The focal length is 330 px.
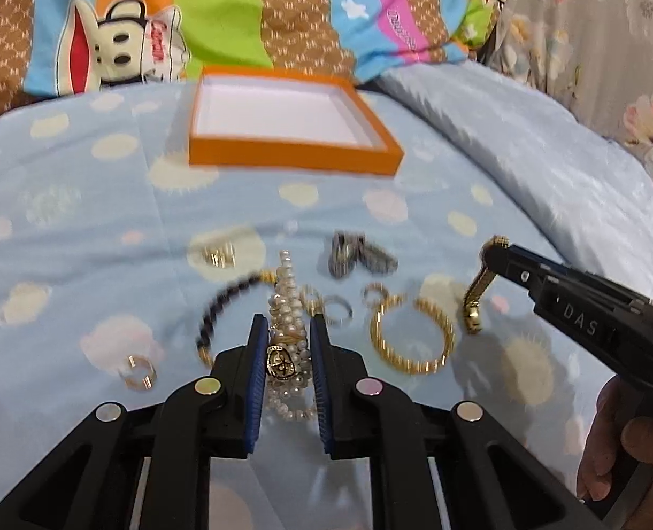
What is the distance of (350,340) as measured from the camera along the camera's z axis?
198mm

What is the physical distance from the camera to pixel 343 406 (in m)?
0.073

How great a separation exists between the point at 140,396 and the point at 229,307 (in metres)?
0.076

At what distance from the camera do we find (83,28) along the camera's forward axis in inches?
11.03

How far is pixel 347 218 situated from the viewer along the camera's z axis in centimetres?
26.9

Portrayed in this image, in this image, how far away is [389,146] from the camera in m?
0.329

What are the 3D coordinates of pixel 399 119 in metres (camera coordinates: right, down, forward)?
(0.115, -0.215, 0.453)

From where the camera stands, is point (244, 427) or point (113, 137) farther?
point (113, 137)

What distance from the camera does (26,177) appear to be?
0.197 meters

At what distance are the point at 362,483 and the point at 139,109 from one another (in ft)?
1.341

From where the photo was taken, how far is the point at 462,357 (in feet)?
0.691

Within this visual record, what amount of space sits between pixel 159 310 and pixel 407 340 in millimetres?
156

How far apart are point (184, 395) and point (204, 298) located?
5.12 inches

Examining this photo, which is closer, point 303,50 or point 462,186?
point 462,186

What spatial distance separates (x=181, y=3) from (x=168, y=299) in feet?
1.548

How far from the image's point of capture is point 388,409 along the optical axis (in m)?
0.068

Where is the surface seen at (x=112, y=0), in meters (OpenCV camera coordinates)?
(-0.302, -0.385, 0.282)

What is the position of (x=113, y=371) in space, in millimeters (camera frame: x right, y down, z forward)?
(-112, 61, 144)

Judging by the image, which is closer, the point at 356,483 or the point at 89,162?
the point at 356,483

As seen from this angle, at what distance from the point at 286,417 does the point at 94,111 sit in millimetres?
380

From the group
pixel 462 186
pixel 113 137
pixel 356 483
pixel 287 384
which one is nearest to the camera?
pixel 287 384

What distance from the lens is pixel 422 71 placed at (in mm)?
558

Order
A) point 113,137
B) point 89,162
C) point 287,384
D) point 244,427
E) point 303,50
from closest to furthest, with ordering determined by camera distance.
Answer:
point 244,427 → point 287,384 → point 89,162 → point 113,137 → point 303,50
